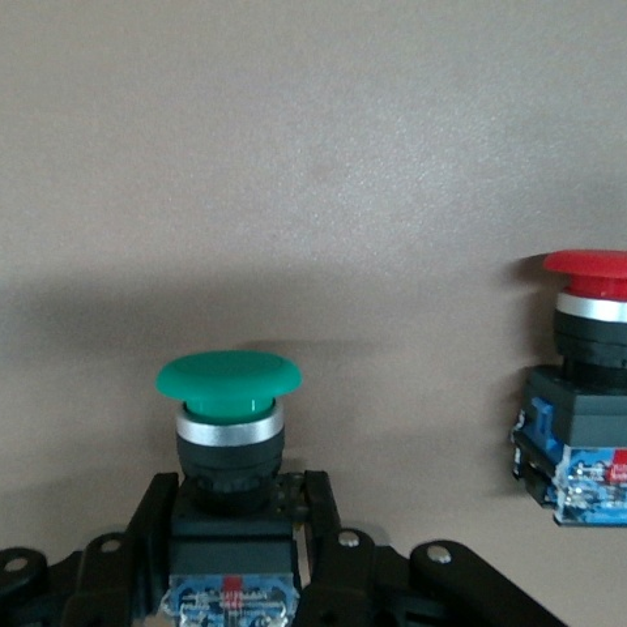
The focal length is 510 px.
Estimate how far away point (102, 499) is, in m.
0.17
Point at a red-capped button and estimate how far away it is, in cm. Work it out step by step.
Pixel: (614, 274)
Edge pixels: (614, 299), (616, 251)
Apparent span = √((616 − 614)² + (299 − 251)²) = 48 px
True span ≈ 1.3 cm
Depth = focal length × true span / apparent span = 510 × 1.3 / 48 = 13.8 cm
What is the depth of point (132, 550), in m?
0.12
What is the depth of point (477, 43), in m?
0.15
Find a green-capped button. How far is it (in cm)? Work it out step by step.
Pixel: (225, 385)
Edge pixels: (157, 387), (297, 387)
Apparent span = 297 − 157 = 140 px
True span ≈ 3.5 cm
Depth = focal length × true span / apparent span = 510 × 3.5 / 140 = 12.8 cm
